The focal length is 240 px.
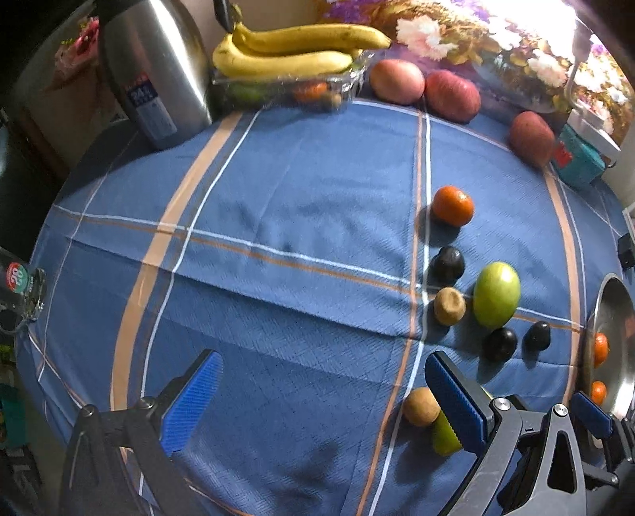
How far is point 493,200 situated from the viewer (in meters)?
0.197

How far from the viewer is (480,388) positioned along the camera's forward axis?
0.073 metres

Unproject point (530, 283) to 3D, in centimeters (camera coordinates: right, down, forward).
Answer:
(19.8, 0.4, 16.8)

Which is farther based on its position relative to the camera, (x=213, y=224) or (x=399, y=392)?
(x=213, y=224)

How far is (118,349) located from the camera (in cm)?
16.0

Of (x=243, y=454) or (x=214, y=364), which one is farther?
(x=243, y=454)

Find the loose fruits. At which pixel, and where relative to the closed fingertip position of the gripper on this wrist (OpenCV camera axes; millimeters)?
(496, 294), offset (122, -24, 7)

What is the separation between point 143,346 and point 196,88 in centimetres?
28.6

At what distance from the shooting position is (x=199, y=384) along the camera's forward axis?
0.273 ft

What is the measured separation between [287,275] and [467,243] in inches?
6.09

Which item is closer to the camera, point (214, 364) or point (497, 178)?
point (214, 364)

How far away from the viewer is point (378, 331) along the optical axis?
0.526ft

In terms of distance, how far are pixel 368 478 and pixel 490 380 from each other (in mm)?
119

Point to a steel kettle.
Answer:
[159, 68]

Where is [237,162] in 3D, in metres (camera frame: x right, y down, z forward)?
(-0.086, -0.119, 0.217)

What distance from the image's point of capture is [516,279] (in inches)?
5.50

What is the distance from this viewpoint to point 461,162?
21.2 cm

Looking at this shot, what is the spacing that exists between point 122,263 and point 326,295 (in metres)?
0.208

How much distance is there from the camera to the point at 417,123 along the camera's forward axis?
0.231 m
